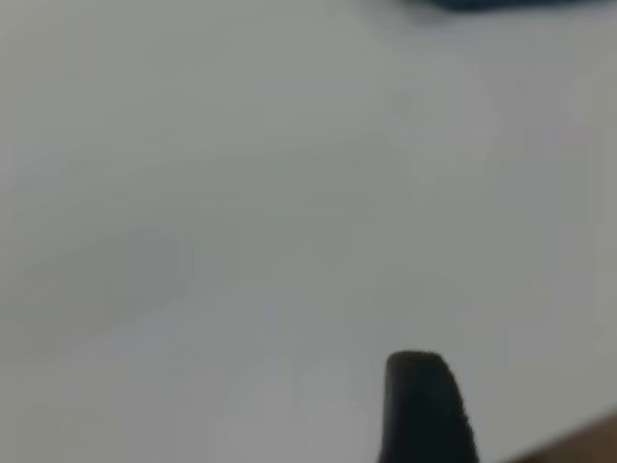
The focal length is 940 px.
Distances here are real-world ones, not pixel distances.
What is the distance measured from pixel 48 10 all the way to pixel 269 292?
176 millimetres

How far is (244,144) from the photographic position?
0.45 meters

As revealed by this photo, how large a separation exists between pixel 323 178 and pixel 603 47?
16.5 centimetres

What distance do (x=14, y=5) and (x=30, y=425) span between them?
0.20 m

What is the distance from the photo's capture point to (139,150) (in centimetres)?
44.0

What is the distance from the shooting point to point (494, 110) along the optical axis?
472mm

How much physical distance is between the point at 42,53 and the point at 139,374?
16.2cm

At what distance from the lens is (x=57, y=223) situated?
42.0 centimetres

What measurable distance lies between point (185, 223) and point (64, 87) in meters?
0.09

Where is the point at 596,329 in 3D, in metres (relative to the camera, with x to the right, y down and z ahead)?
(0.133, 0.045, 0.447)

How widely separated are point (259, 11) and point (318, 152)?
80 millimetres

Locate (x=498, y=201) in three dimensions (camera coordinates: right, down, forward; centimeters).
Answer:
(9.1, -1.5, 45.8)

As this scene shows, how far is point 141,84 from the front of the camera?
0.45 meters

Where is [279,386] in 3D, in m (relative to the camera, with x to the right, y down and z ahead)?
(-0.013, 0.069, 0.420)

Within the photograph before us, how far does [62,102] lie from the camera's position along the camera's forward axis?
0.44 meters

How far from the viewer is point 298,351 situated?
1.394 ft

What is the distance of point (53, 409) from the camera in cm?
39.6

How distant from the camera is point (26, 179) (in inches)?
16.70
